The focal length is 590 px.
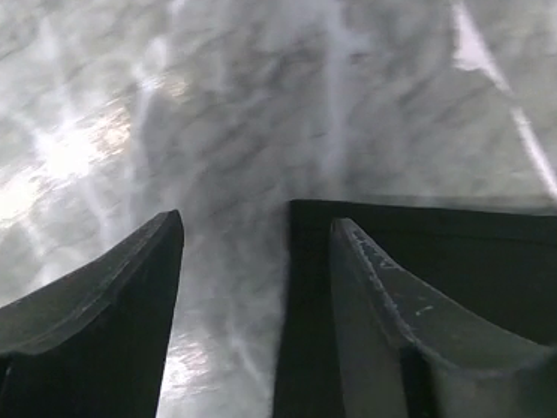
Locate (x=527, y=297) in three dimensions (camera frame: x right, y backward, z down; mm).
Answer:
(78, -185, 27)

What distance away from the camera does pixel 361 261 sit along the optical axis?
109mm

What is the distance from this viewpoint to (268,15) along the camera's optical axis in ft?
0.525

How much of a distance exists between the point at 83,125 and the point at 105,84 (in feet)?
0.043

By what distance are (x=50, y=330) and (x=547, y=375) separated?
0.060 meters

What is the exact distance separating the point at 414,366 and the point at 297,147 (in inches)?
4.44

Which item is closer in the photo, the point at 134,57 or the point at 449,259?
the point at 134,57

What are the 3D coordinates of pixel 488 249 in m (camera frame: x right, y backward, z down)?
(0.065, -0.181, 0.012)

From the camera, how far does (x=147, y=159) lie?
16.7 cm

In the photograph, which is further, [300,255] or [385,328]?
[300,255]

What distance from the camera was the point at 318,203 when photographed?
0.572 feet

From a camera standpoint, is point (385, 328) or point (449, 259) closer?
point (385, 328)

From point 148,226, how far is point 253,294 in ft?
0.187

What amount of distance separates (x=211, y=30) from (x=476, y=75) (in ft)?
0.256

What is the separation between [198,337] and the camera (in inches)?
7.14

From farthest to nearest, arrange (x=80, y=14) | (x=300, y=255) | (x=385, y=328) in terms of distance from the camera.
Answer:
(x=300, y=255), (x=80, y=14), (x=385, y=328)

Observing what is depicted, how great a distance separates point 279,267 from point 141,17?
3.24 inches

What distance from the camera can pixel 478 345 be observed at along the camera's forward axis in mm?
71

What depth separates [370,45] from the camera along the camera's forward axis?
164 millimetres

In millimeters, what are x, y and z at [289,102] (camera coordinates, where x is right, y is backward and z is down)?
(3, -166, -31)

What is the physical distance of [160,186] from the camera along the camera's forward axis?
169mm

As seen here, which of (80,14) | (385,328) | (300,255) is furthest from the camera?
(300,255)

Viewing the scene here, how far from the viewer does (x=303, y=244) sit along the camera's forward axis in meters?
0.177
